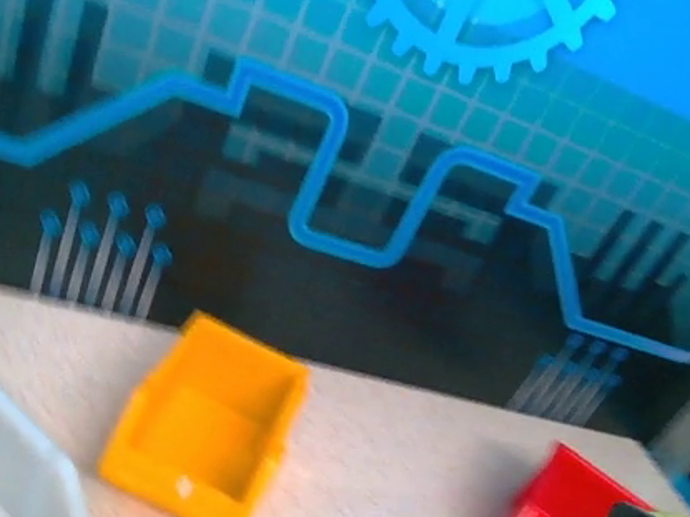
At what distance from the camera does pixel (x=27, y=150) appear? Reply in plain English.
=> In this image, the depth of pixel (x=27, y=150) is roughly 57.6 cm.
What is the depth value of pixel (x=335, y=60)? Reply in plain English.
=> Looking through the camera, pixel (x=335, y=60) is about 60.3 cm away.
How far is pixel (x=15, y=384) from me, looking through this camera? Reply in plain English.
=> Pixel (x=15, y=384) sits 52.6 cm from the camera.
